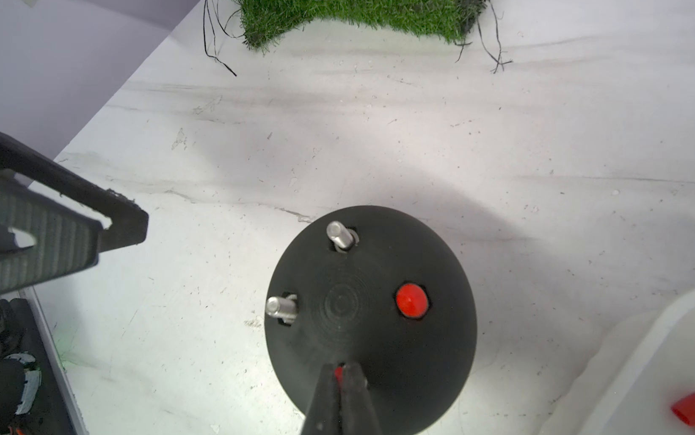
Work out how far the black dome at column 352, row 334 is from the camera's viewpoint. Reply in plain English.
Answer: 0.115 metres, roughly.
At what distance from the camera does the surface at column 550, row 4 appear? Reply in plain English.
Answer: Depth: 0.282 metres.
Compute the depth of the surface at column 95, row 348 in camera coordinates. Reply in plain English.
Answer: 0.280 metres from the camera.
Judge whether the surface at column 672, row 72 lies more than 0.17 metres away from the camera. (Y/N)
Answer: Y.
